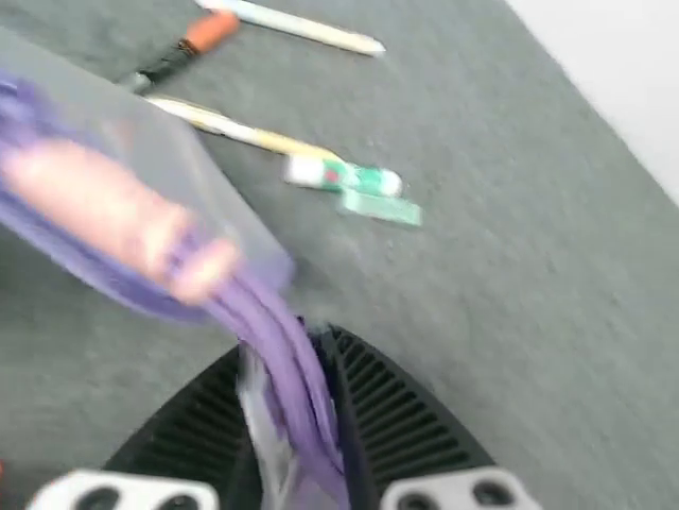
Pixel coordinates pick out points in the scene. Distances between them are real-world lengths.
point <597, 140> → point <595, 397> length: 24.1 centimetres
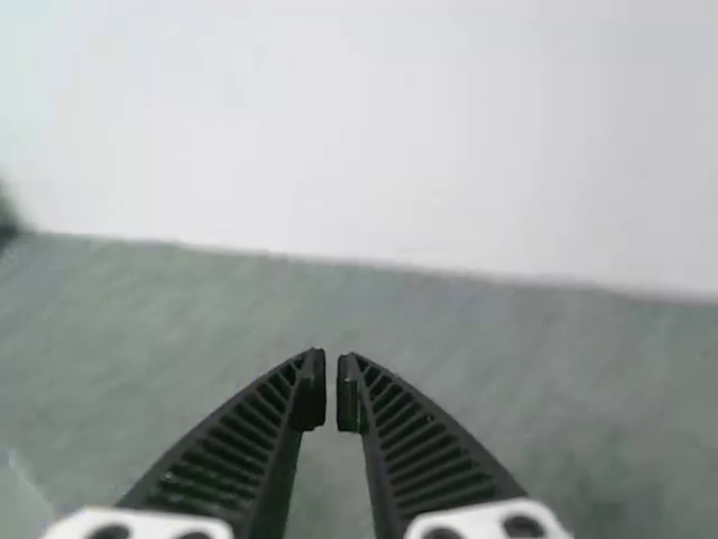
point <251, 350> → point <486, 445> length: 20.2 centimetres
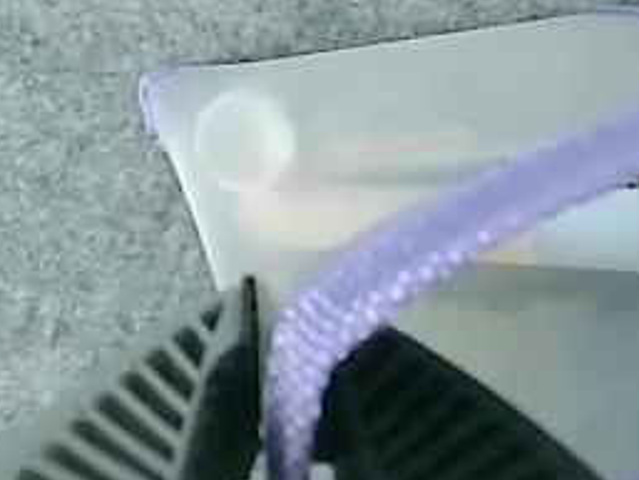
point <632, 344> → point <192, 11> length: 14.5 centimetres
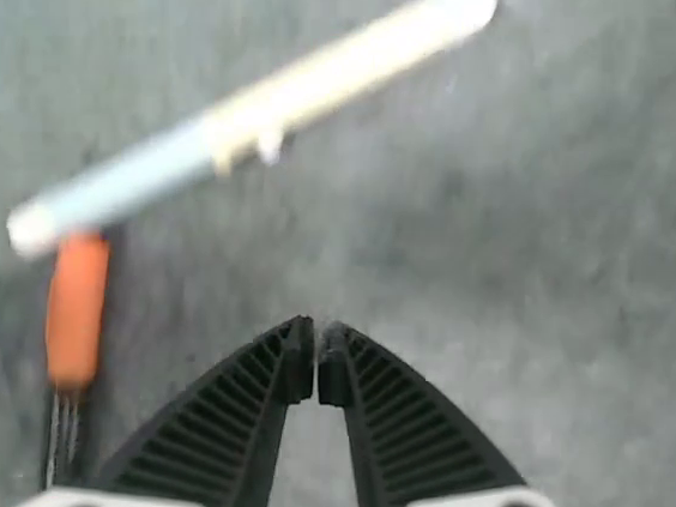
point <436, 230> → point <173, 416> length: 8.0 centimetres
